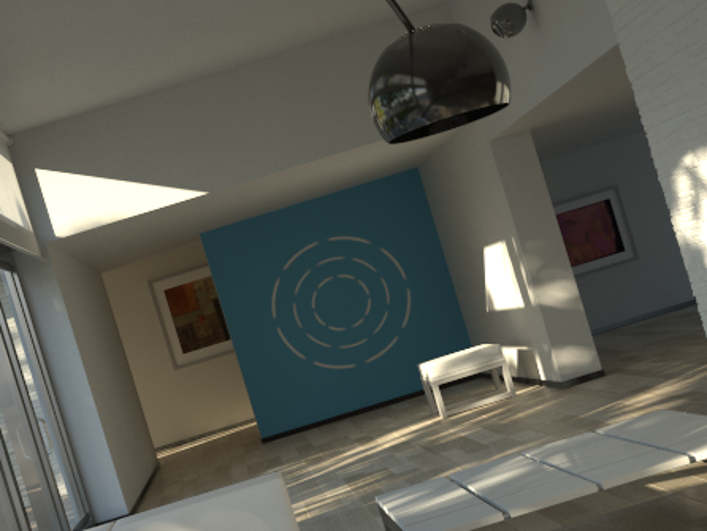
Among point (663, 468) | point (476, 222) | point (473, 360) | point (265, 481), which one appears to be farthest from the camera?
point (476, 222)

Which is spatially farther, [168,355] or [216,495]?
[168,355]

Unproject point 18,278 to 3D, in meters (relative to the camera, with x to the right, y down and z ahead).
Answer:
(-2.50, 0.09, 10.36)

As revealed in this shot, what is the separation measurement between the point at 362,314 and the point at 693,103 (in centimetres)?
818

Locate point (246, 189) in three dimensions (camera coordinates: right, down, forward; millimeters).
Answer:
(-856, -604, 11224)

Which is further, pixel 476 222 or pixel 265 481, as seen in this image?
pixel 476 222

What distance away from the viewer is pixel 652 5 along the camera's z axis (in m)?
6.30

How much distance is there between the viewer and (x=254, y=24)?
31.0 feet

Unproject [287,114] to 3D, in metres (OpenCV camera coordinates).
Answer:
(-0.50, -1.13, 10.70)

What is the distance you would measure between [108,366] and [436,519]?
8238 mm

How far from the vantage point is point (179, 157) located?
10.6 metres

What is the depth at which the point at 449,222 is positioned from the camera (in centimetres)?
1344

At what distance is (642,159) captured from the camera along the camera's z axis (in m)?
15.6

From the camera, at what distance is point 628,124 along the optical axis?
13857 mm

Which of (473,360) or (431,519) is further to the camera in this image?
(473,360)

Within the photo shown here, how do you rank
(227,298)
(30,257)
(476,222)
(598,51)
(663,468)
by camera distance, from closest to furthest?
(663,468), (598,51), (30,257), (476,222), (227,298)

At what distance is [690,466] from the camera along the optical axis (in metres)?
4.56

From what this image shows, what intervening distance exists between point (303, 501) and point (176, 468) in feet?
18.7

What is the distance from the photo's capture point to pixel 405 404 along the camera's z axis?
1360cm

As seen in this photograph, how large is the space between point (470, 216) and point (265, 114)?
2.49m

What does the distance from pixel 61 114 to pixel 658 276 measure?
7603mm

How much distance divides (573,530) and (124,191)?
5935 mm

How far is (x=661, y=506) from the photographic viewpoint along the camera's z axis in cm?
543
